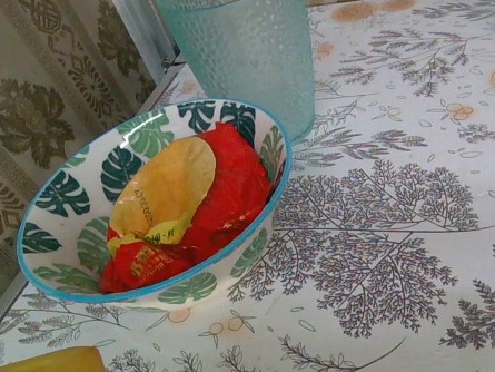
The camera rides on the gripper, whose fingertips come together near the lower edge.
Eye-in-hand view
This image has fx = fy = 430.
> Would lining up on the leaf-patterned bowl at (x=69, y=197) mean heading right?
No
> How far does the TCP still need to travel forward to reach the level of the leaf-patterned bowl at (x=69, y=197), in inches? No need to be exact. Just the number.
5
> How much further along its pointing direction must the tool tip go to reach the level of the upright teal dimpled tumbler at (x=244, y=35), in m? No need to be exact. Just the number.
0.16
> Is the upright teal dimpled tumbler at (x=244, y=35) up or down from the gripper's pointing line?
up
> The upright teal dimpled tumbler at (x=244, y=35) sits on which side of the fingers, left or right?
left
